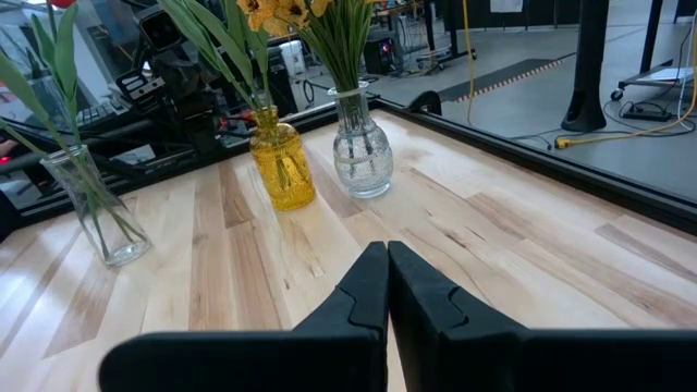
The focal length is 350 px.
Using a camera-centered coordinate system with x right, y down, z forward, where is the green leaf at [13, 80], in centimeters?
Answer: (-31.4, -10.9, 32.2)
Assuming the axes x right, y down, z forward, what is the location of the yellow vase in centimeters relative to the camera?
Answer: (-9.5, -6.7, 42.9)
